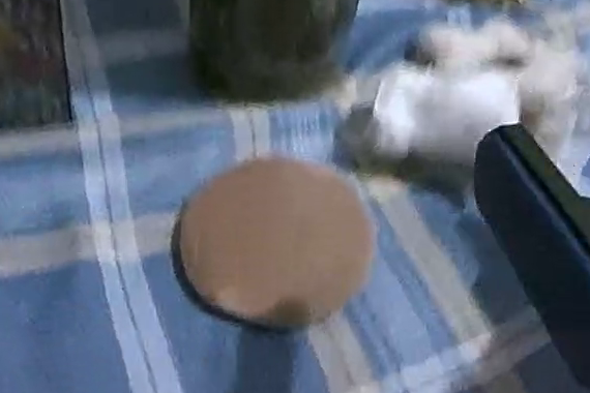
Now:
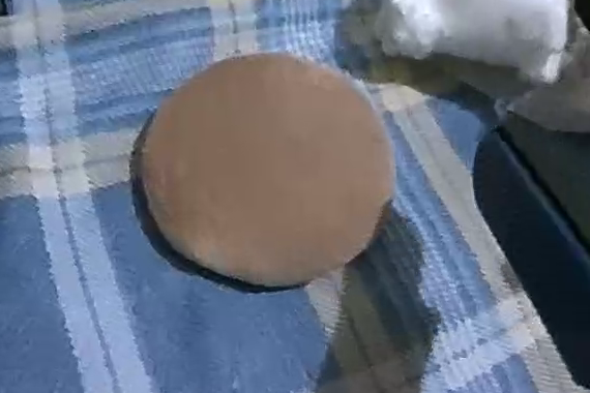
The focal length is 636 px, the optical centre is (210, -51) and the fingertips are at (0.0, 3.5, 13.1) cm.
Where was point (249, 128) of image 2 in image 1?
[262, 210]
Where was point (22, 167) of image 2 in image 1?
[87, 239]
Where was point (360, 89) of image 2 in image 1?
[352, 182]
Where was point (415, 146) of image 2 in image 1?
[395, 226]
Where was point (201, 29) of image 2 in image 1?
[226, 136]
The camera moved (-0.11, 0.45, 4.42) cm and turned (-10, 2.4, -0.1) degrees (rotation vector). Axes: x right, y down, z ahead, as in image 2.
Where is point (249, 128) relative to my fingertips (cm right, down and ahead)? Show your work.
Same point in image 1: (262, 210)
Lens distortion: too large to triangulate
Depth ≈ 13.1 cm
Right of the camera = (x − centre x) × depth ÷ focal length = (249 − 210) × 13.1 ÷ 636 = 0.8 cm
Down from the camera = (y − centre y) × depth ÷ focal length = (128 − (-51)) × 13.1 ÷ 636 = 3.7 cm
Offset = (right, down, depth) − fingertips = (0.8, 3.7, 13.1) − (0.0, 3.5, 13.1) = (0.8, 0.2, 0.0) cm
If I closed now, would that point be between the fingertips? yes
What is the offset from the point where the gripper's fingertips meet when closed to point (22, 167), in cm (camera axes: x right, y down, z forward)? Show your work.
Same point in image 1: (87, 239)
Lens distortion: too large to triangulate
Depth ≈ 12.3 cm
Right of the camera ≈ -3.9 cm
Down from the camera ≈ 4.5 cm
Offset = (right, down, depth) − fingertips = (-3.9, 4.5, 12.3) − (0.0, 3.5, 13.1) = (-3.9, 1.0, -0.8) cm
If I closed now, would that point be between the fingertips? maybe
